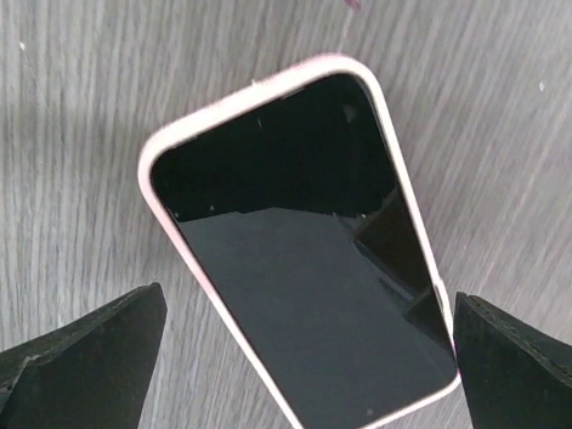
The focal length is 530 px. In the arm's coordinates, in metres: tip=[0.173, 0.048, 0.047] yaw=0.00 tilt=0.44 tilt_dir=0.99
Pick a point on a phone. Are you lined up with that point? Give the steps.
Phone: pixel (275, 178)
Spot straight below the gripper: (283, 249)
Error right in the image ≈ -0.002 m
Error up in the image ≈ 0.025 m
Image right, in the arm's axes = (cos(yaw), sin(yaw)) = (cos(0.00), sin(0.00)) = (1.000, 0.000)
Image up, in the arm's axes = (-sin(yaw), cos(yaw)) = (0.000, 1.000)
Move = error right × image right + error up × image up = -0.002 × (1.000, 0.000) + 0.025 × (0.000, 1.000) = (-0.002, 0.025) m
Target = tip + move = (0.173, 0.048) + (-0.002, 0.025) = (0.171, 0.073) m
Distance to move = √((-0.002)² + 0.025²) = 0.025 m
Lined up (within 0.02 m)? 0.025 ≥ 0.02, so no
